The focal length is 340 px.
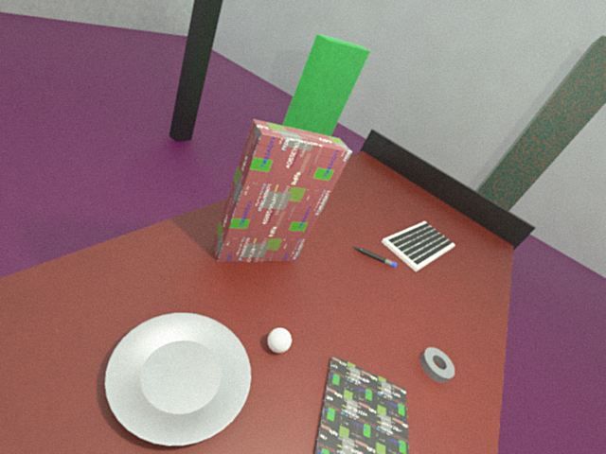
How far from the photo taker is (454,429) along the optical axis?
23.95 inches

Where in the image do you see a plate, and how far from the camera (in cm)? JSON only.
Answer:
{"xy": [178, 378], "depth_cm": 49.1}

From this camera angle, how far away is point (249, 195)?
2.036 feet

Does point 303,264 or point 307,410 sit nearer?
point 307,410

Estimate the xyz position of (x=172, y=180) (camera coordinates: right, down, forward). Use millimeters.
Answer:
(-745, -268, 1970)

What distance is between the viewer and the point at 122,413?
42.1 centimetres

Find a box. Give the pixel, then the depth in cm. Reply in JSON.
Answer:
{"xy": [277, 193], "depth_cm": 64.4}

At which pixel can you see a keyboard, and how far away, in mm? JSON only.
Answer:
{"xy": [418, 245], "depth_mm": 1067}

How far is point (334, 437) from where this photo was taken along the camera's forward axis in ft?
1.653

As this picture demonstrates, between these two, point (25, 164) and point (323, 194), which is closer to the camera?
point (323, 194)

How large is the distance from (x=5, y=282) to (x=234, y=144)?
2.254 metres

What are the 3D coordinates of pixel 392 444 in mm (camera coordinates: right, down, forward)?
(138, 335, 531)

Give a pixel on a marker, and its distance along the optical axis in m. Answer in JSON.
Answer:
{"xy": [376, 256], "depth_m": 0.932}

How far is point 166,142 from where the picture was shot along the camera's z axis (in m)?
2.270

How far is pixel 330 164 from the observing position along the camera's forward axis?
64.6 centimetres

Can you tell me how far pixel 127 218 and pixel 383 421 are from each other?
1455mm

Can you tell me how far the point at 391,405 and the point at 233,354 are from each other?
11.11 inches

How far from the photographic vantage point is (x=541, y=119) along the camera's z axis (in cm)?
228.1

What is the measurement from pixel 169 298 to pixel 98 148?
171.4cm

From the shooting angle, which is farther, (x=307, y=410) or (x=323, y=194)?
(x=323, y=194)

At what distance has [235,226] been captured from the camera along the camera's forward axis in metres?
0.658
